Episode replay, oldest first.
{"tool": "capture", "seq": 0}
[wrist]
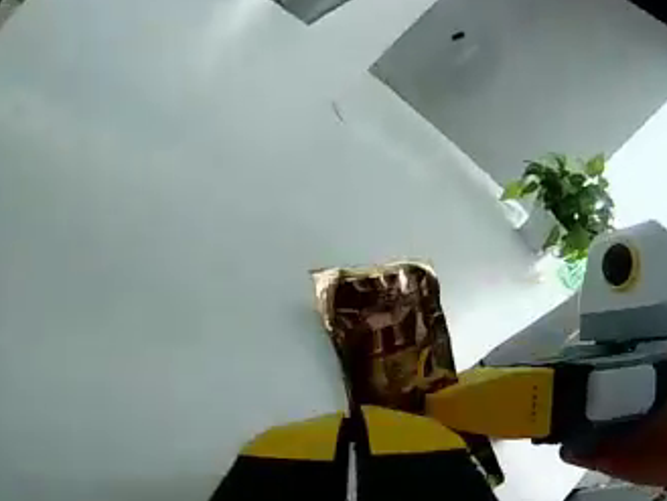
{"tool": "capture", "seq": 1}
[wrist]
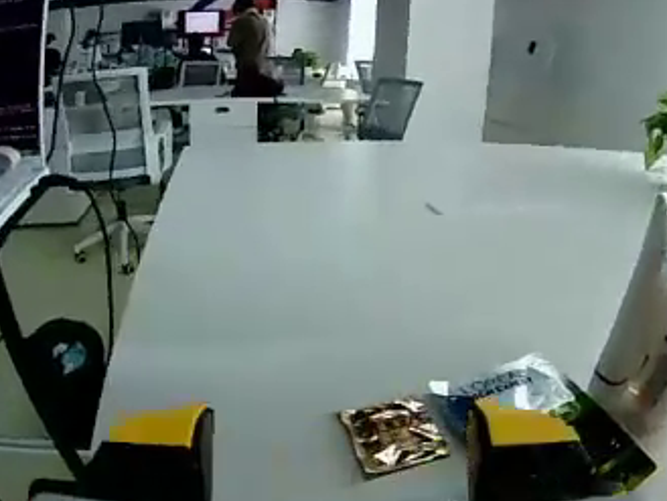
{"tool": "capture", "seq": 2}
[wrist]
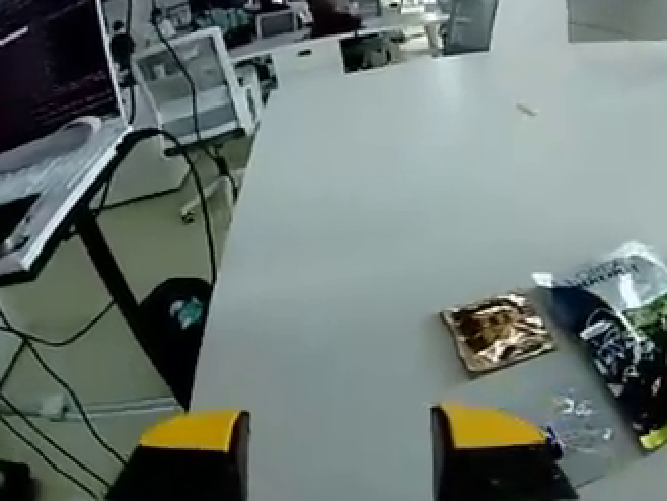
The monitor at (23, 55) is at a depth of 35 centimetres.
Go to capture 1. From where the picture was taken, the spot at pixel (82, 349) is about 106 centimetres away.
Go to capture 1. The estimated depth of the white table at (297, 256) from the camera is 53 centimetres.
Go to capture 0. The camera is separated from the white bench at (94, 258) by 17 centimetres.
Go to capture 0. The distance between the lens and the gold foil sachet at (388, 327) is 15 centimetres.
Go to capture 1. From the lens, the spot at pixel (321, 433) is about 28 centimetres away.
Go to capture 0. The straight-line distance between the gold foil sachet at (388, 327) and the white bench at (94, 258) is 13 centimetres.
